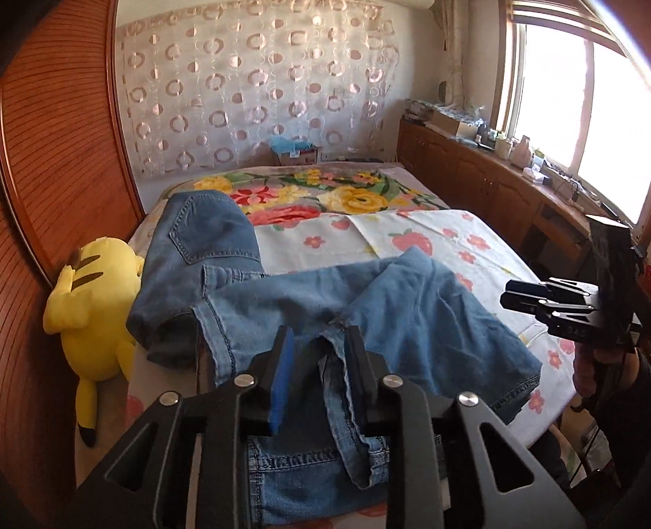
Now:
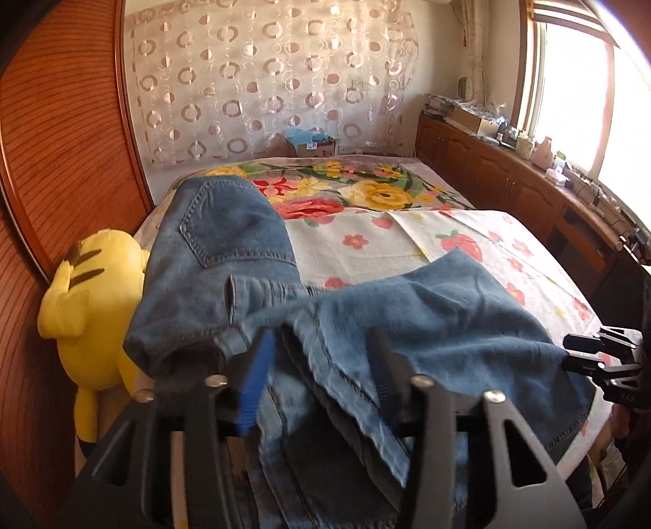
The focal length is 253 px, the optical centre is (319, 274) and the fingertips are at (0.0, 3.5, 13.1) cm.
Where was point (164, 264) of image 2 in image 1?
[158, 262]
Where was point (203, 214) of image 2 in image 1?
[188, 222]
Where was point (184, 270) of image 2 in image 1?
[173, 266]
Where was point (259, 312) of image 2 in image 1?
[222, 287]
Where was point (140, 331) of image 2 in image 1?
[141, 309]
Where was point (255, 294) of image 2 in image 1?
[221, 277]
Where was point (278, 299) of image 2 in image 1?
[237, 280]
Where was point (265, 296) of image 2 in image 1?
[228, 278]
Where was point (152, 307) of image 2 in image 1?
[148, 293]
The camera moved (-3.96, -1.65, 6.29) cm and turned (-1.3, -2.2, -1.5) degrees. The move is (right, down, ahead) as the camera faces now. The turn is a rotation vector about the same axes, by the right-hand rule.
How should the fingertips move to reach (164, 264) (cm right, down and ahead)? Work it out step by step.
Match in image 1: (158, 262)
Lens distortion: too large to triangulate
Estimated depth ≈ 21.8 cm
Right of the camera ≈ -15.4 cm
Down from the camera ≈ -1.0 cm
From the fingertips = (right, down, depth) - fingertips = (-15.4, -1.0, 21.8) - (0.0, 3.5, 13.1) = (-15.4, -4.5, 8.7) cm
Between the fingers? no
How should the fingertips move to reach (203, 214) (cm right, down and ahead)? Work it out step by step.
Match in image 1: (188, 222)
Lens distortion: too large to triangulate
Estimated depth ≈ 26.1 cm
Right of the camera ≈ -13.3 cm
Down from the camera ≈ -6.8 cm
From the fingertips = (right, down, depth) - fingertips = (-13.3, -6.8, 26.1) - (0.0, 3.5, 13.1) = (-13.3, -10.3, 13.0) cm
Between the fingers? no
